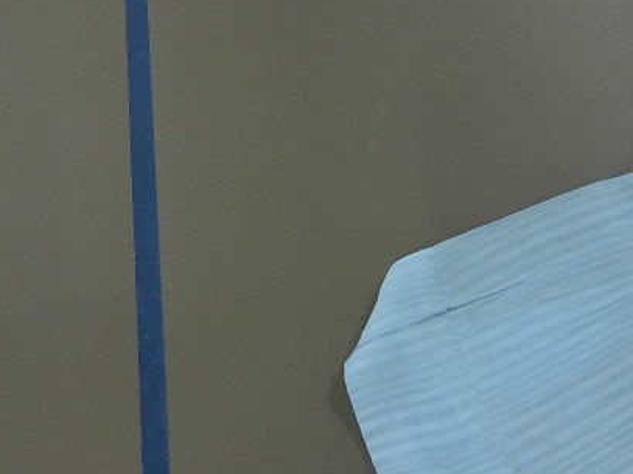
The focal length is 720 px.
Query: Which is closer to where the photo was taken from, the spot at pixel (465,451) or the spot at pixel (193,81)?
Result: the spot at pixel (465,451)
Query: Distance between the spot at pixel (27,254) and the spot at pixel (230,123) please
Result: approx. 9.8 cm
Query: In this picture, how far from the camera is the spot at pixel (230,423)?
Result: approx. 27.9 cm
Query: Camera-to-spot at pixel (414,112) range?
Result: approx. 31.5 cm
Query: Please estimate how far the spot at pixel (193,81) lies from the spot at pixel (230,423).
Result: approx. 14.6 cm
Query: i need the depth for the spot at pixel (27,254)
Result: approx. 29.8 cm
